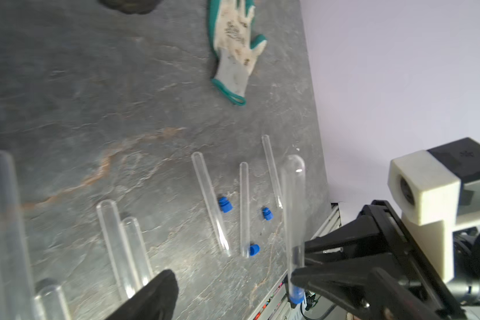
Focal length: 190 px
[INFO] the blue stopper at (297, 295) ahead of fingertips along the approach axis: 0.032 m
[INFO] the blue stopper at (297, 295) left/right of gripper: right
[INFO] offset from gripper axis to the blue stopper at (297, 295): 0.024 m right, 0.061 m down
